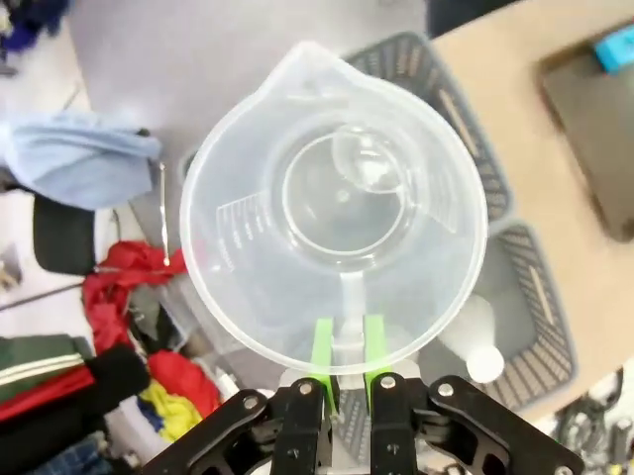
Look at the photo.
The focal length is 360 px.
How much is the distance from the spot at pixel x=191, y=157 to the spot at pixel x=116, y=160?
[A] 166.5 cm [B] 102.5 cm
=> B
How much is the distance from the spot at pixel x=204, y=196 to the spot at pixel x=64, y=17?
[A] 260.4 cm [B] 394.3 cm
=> A
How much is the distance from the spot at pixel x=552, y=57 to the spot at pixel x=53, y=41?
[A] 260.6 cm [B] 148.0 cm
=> A
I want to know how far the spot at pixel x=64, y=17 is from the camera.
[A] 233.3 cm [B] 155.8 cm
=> B
